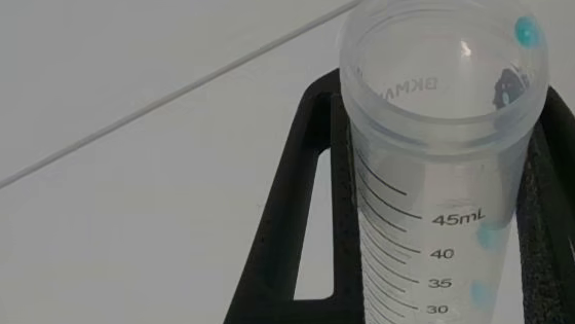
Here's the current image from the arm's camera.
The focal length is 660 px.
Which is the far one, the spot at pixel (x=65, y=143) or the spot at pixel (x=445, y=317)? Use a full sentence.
Between the spot at pixel (x=65, y=143) and the spot at pixel (x=445, y=317), the more distant from the lens is the spot at pixel (x=65, y=143).
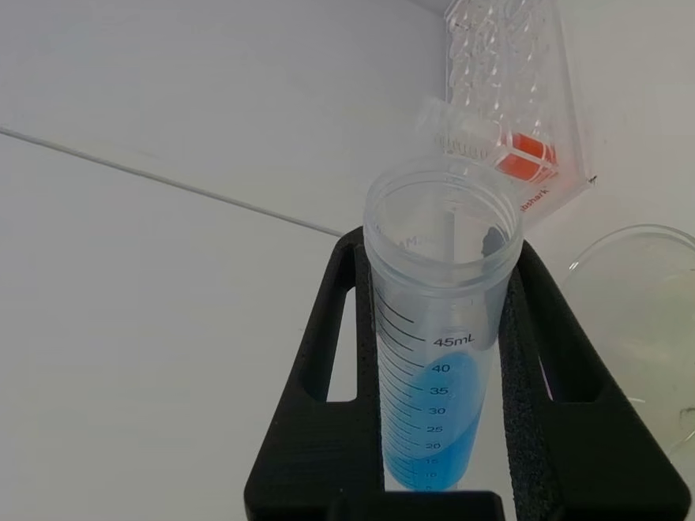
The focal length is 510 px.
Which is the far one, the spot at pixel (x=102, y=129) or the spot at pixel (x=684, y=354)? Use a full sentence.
Between the spot at pixel (x=102, y=129) and the spot at pixel (x=684, y=354), the more distant from the lens is the spot at pixel (x=102, y=129).
